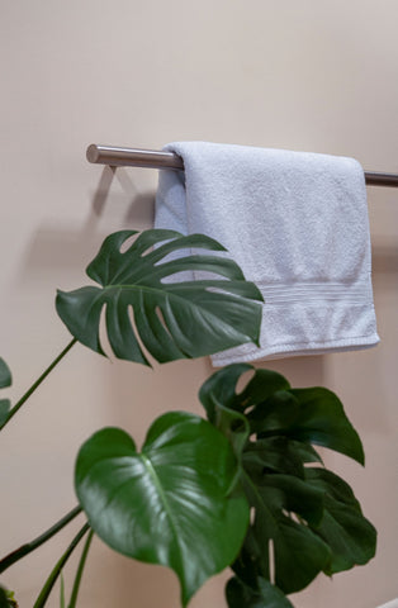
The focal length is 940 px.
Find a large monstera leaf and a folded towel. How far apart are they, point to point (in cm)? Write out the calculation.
Large monstera leaf: at (288, 480), depth ≈ 142.1 cm
Folded towel: at (282, 241), depth ≈ 203.0 cm
Offset across the image ≈ 40.6 cm
Depth offset = 203.0 - 142.1 = 60.9 cm
Total distance = sqrt(offset across the image^2 + depth offset^2) = sqrt(40.6^2 + 60.9^2) = 73.2 cm
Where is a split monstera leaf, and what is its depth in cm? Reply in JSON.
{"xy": [162, 300], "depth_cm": 154.6}
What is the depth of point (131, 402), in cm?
201.6
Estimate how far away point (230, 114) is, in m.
2.169
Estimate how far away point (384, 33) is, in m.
2.458
